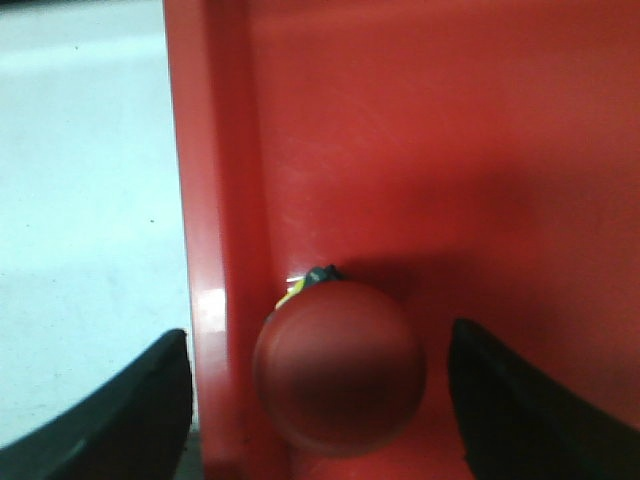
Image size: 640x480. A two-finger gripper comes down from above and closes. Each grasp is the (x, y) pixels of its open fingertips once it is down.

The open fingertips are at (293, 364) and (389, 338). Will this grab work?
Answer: No

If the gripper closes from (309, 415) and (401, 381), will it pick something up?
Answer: No

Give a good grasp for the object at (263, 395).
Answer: [[230, 334], [452, 357]]

